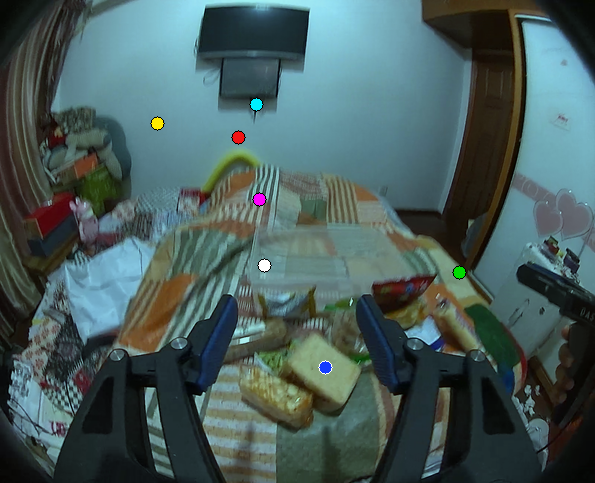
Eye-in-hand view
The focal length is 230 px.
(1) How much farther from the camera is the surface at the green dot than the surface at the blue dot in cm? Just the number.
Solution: 24.2
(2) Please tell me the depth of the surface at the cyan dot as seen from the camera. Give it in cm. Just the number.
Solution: 136.8
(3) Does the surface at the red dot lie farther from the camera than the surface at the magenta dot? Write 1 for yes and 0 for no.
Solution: 1
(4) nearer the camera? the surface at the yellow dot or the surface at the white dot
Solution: surface at the white dot
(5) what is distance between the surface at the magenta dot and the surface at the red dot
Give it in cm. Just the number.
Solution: 101.9
